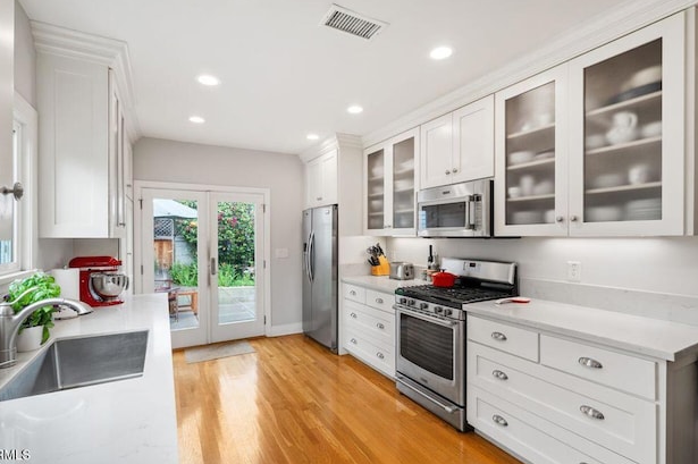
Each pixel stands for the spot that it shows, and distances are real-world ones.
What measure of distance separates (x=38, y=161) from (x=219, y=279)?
2796 millimetres

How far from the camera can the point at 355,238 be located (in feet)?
14.1

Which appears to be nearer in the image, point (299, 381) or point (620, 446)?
point (620, 446)

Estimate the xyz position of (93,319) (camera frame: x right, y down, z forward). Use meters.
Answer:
(-1.46, 0.50, 2.03)

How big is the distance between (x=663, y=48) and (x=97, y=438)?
2724 millimetres

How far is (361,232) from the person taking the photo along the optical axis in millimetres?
4256

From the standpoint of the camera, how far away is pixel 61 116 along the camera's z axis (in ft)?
6.69

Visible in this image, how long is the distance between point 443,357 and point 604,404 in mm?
1062

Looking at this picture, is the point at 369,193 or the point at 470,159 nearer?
the point at 470,159

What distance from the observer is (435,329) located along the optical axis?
8.91ft

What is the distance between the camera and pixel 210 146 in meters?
4.58

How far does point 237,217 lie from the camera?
4.73 meters

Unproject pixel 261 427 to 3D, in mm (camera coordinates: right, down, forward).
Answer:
(-635, 1415, 2581)

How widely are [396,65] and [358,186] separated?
187 centimetres

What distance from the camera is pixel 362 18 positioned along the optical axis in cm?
197

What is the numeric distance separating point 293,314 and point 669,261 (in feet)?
13.5

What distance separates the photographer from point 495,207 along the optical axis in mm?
2659

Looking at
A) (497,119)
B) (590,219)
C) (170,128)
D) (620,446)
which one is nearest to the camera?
(620,446)

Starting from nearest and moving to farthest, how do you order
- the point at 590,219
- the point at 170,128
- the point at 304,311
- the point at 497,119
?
the point at 590,219, the point at 497,119, the point at 170,128, the point at 304,311

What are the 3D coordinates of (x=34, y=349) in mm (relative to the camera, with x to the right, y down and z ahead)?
(-1283, 482, 1445)

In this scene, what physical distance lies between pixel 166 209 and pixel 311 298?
6.92ft

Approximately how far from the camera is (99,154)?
2110 millimetres

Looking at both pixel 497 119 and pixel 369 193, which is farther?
pixel 369 193
